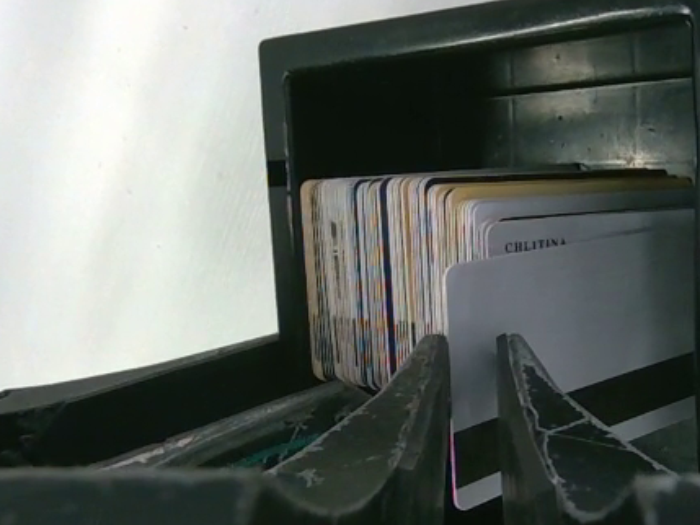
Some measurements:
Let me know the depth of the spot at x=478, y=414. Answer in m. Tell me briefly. From the lens, the spot at x=478, y=414 is about 0.14 metres away.
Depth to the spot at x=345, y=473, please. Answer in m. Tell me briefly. The depth of the spot at x=345, y=473 is 0.08 metres.
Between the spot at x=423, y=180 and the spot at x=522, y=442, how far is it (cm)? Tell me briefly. The spot at x=423, y=180 lies at a distance from the spot at x=522, y=442 of about 9 centimetres.
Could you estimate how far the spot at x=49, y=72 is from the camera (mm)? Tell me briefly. The range from the camera to the spot at x=49, y=72 is 371 millimetres.
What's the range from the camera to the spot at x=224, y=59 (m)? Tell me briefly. In this image, the depth of the spot at x=224, y=59 is roughly 0.30 metres.
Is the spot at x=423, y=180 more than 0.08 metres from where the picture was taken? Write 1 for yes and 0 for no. 1
